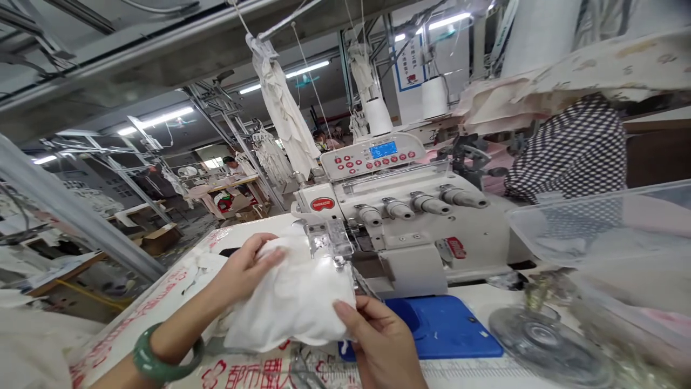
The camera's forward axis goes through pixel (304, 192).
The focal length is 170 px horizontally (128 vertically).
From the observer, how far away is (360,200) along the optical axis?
22.8 cm

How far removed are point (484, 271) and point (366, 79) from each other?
2047 mm

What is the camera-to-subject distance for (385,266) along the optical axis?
0.727 feet

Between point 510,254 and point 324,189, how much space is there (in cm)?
29.2

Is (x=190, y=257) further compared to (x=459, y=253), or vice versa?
(x=190, y=257)

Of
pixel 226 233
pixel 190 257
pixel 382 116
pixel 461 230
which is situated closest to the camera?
pixel 461 230

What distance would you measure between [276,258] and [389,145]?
0.278 m

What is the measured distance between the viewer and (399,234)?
23.2 centimetres

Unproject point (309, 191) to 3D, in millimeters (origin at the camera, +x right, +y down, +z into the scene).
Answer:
(7, -1, 231)

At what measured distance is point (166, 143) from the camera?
2.619m

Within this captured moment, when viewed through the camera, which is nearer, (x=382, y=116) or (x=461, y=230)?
(x=461, y=230)

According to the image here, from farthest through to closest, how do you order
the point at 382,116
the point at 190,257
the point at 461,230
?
the point at 190,257 > the point at 382,116 > the point at 461,230

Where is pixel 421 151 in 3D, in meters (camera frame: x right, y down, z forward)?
(0.184, -0.086, 0.264)

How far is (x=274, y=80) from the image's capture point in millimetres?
861

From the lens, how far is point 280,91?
88.6 centimetres

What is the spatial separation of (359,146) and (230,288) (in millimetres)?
313

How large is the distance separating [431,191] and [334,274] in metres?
0.186

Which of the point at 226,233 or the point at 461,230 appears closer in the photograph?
the point at 461,230

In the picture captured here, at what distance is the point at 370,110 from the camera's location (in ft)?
1.351

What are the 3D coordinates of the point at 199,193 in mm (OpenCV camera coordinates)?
(-1505, 21, 2430)

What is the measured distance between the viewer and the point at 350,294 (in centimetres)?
19.4

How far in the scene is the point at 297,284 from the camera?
22.0 centimetres

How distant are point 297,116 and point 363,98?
1.116m
